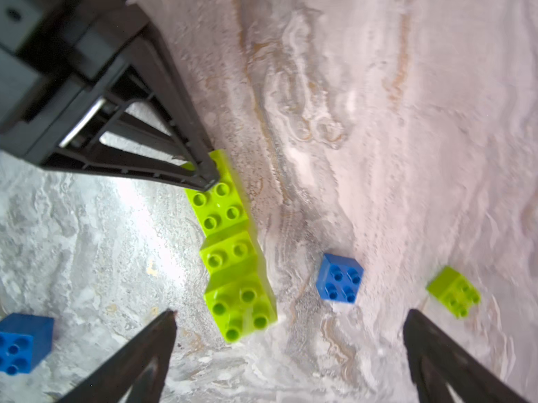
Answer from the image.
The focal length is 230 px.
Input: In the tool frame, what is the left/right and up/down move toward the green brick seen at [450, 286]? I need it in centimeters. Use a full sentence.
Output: The sideways and vertical offset from the gripper's axis to the green brick seen at [450, 286] is 15.1 cm to the right and 8.3 cm down.
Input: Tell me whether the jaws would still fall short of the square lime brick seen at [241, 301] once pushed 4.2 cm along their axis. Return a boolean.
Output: False
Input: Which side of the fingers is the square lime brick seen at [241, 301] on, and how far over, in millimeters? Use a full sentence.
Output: Relative to the jaws, the side-to-side position of the square lime brick seen at [241, 301] is 25 mm to the left.
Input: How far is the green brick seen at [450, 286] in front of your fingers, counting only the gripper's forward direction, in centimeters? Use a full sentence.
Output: The approach-axis offset between the TCP and the green brick seen at [450, 286] is 9.5 cm.
